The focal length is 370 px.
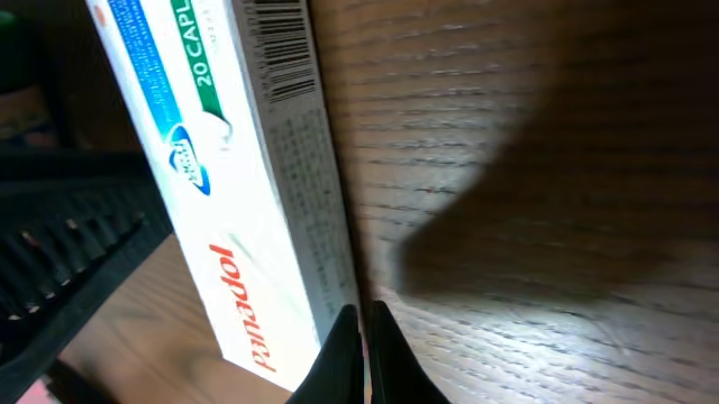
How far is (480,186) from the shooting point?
0.077 metres

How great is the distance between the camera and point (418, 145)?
8.1cm

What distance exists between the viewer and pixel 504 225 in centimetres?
7.7

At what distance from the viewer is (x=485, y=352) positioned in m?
0.094

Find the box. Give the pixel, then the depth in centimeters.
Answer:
(215, 191), 8.4 centimeters

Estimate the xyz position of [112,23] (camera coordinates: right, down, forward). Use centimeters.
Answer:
(-5.4, -3.9, 8.0)

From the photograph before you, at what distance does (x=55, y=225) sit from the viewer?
0.117 meters

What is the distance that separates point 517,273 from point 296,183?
5.2cm

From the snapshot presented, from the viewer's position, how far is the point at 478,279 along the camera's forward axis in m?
0.086

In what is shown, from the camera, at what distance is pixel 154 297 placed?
205 mm

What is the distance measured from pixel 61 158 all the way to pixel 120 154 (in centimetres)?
1.7

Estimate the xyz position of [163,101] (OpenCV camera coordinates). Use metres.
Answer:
(-0.043, -0.022, 0.080)

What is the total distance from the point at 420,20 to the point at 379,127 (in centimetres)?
2.4

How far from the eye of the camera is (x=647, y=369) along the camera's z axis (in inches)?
2.88

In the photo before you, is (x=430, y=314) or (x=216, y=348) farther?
(x=216, y=348)

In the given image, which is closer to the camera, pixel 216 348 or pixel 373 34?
pixel 373 34

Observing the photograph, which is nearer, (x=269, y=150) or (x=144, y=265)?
(x=269, y=150)

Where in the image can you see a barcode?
[283, 51]
